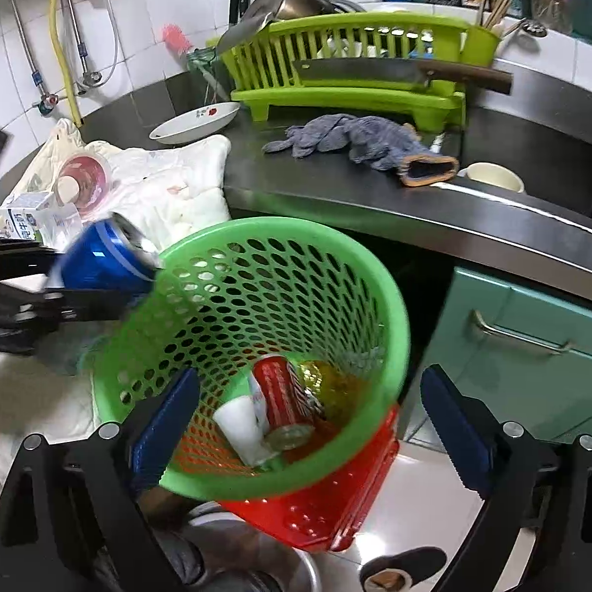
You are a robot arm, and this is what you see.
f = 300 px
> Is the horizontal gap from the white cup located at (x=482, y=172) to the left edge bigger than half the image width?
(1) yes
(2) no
(1)
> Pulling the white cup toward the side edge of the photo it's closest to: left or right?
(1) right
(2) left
(1)
